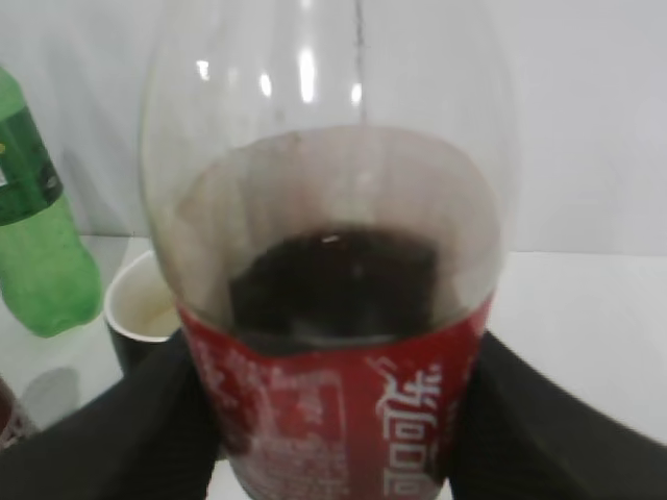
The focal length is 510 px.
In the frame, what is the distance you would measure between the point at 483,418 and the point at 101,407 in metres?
0.059

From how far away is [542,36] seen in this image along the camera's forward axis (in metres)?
0.289

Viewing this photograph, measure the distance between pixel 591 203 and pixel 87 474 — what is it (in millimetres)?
356

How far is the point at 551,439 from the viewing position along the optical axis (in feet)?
0.219

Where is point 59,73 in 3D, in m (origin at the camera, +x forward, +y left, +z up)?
(0.355, 0.190, 0.109)

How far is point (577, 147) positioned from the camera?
1.073ft

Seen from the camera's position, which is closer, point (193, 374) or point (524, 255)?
point (193, 374)

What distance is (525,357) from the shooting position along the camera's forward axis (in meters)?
0.298

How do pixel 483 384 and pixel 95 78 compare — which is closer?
pixel 483 384

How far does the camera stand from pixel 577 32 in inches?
11.22

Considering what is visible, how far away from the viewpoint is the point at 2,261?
0.971ft

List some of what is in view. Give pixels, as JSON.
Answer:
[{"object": "cola bottle", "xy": [335, 303]}]

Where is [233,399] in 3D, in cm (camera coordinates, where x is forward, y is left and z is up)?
(7.9, 1.6, -2.6)

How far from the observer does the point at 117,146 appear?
387 millimetres

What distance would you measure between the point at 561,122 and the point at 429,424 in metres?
0.285

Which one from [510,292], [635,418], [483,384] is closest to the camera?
[483,384]

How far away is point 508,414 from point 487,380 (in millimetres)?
10

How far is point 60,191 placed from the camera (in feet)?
1.017
